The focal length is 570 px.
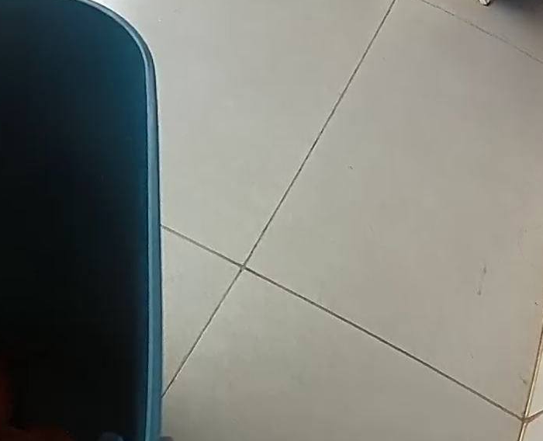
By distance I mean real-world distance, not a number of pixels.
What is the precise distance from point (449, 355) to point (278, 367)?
151 millimetres

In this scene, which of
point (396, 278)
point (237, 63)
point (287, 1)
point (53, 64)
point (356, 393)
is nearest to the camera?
point (53, 64)

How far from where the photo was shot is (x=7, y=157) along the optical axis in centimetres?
22.5

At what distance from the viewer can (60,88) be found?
0.642ft

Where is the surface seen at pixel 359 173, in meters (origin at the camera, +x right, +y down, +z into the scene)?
(0.087, -0.047, 0.558)

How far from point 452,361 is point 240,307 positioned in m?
0.185

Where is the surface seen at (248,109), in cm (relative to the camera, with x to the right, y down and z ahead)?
(-2.0, -11.4, 58.1)

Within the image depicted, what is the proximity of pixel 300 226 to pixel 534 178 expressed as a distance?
316mm

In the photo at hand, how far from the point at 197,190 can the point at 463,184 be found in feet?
0.926

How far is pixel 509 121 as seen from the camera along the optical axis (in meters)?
0.679

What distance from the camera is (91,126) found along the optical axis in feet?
0.658

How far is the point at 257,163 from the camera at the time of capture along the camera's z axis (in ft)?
1.762

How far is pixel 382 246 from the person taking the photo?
51.1cm

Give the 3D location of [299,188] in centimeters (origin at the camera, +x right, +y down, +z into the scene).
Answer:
(2.7, -3.0, 53.0)

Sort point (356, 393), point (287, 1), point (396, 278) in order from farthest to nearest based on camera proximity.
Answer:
1. point (287, 1)
2. point (396, 278)
3. point (356, 393)

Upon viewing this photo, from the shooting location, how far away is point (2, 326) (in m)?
0.314

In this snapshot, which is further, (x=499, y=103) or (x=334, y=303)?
(x=499, y=103)

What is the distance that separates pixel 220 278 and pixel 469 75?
0.474 m

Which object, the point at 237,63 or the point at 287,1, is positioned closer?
the point at 237,63

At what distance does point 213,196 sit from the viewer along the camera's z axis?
502 millimetres

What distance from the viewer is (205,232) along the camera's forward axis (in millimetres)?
477

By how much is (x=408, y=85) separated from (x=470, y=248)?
230 millimetres

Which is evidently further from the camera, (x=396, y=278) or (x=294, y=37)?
(x=294, y=37)
